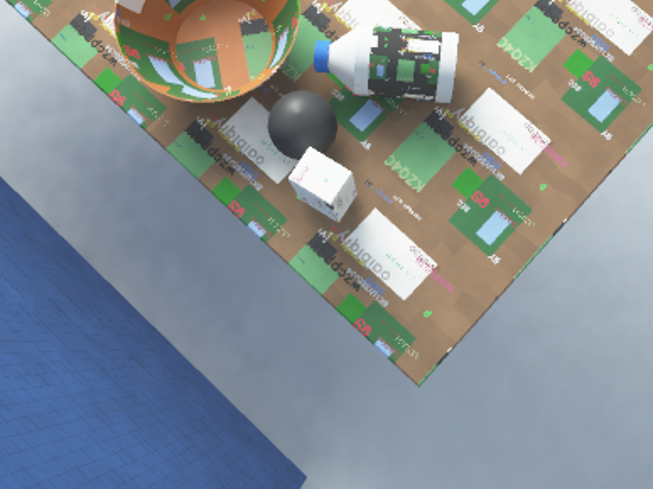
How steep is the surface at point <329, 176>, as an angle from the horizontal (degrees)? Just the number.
0
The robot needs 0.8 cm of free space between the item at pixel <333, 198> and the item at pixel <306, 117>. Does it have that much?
no
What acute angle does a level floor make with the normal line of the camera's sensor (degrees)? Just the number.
80
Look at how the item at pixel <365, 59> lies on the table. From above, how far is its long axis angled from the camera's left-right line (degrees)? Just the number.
7
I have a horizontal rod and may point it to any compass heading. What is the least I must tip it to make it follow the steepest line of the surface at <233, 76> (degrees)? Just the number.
1
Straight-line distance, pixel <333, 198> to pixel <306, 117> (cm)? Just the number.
8.7
